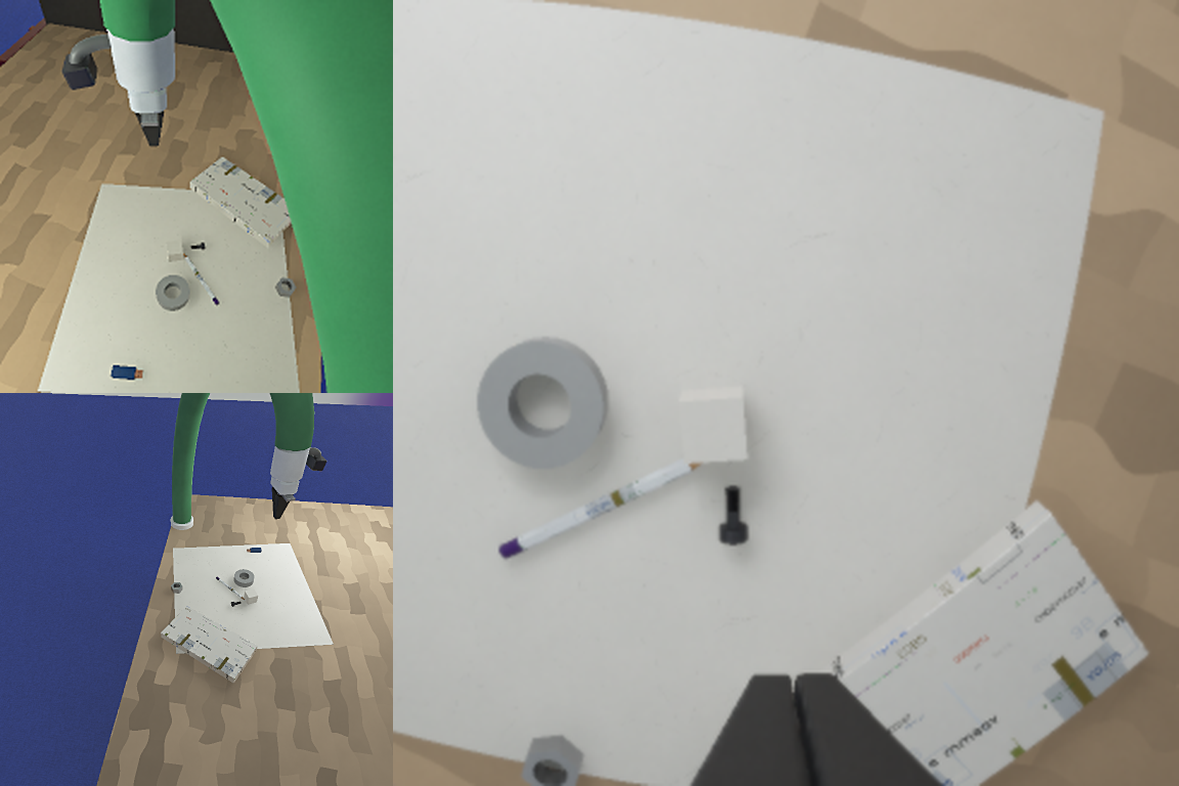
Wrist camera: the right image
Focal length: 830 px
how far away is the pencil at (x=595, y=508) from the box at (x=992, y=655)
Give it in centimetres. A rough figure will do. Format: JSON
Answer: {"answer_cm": 23}
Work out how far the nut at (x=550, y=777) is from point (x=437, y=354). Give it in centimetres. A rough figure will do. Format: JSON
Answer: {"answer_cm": 26}
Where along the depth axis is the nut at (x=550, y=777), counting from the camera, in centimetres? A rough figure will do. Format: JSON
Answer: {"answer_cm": 44}
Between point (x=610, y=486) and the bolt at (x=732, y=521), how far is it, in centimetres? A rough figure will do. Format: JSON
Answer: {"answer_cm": 7}
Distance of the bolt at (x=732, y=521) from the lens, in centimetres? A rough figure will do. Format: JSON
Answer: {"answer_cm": 42}
